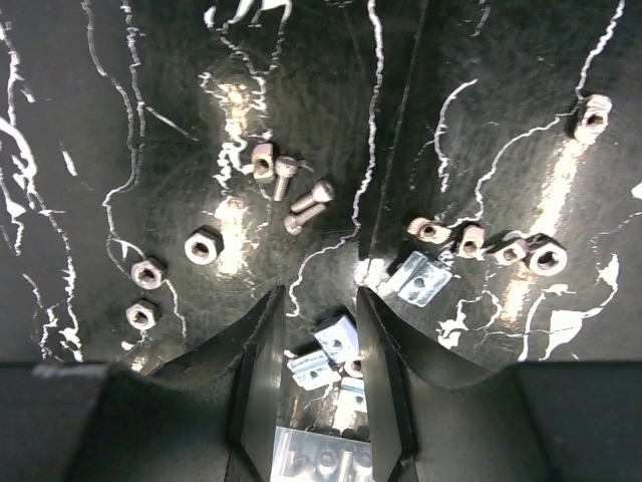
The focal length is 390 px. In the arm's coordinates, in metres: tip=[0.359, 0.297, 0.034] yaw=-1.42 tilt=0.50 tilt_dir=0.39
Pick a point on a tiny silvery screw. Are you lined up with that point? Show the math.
Tiny silvery screw: at (322, 193)
Spot straight below the gripper: (327, 270)
Gap right in the picture ≈ -0.001 m
Gap up in the picture ≈ 0.036 m
Picture right, in the arm's axes = (cos(yaw), sin(yaw)) = (cos(-1.42), sin(-1.42)) = (0.150, -0.989)
Picture up, in the arm's axes = (-sin(yaw), cos(yaw)) = (0.989, 0.150)
Move = gap right × picture right + gap up × picture up = -0.001 × (0.150, -0.989) + 0.036 × (0.989, 0.150) = (0.035, 0.006) m
Goal = tip + move = (0.359, 0.297) + (0.035, 0.006) = (0.394, 0.303) m
Length of the move = √(0.035² + 0.006²) = 0.036 m
Lined up (within 0.02 m)? 0.036 ≥ 0.02, so no
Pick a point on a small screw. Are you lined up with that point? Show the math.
Small screw: at (293, 221)
Spot straight below the gripper: (327, 270)
Gap right in the picture ≈ -0.013 m
Gap up in the picture ≈ 0.024 m
Picture right, in the arm's axes = (cos(yaw), sin(yaw)) = (cos(-1.42), sin(-1.42)) = (0.150, -0.989)
Picture up, in the arm's axes = (-sin(yaw), cos(yaw)) = (0.989, 0.150)
Move = gap right × picture right + gap up × picture up = -0.013 × (0.150, -0.989) + 0.024 × (0.989, 0.150) = (0.022, 0.016) m
Goal = tip + move = (0.359, 0.297) + (0.022, 0.016) = (0.381, 0.313) m
Length of the move = √(0.022² + 0.016²) = 0.027 m
Lined up (within 0.02 m)? 0.027 ≥ 0.02, so no
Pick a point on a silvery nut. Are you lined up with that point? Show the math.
Silvery nut: at (141, 315)
Spot straight below the gripper: (327, 270)
Gap right in the picture ≈ -0.092 m
Gap up in the picture ≈ -0.029 m
Picture right, in the arm's axes = (cos(yaw), sin(yaw)) = (cos(-1.42), sin(-1.42)) = (0.150, -0.989)
Picture up, in the arm's axes = (-sin(yaw), cos(yaw)) = (0.989, 0.150)
Move = gap right × picture right + gap up × picture up = -0.092 × (0.150, -0.989) + (-0.029) × (0.989, 0.150) = (-0.042, 0.087) m
Goal = tip + move = (0.359, 0.297) + (-0.042, 0.087) = (0.317, 0.384) m
Length of the move = √((-0.042)² + 0.087²) = 0.097 m
Lined up (within 0.02 m)? 0.097 ≥ 0.02, so no
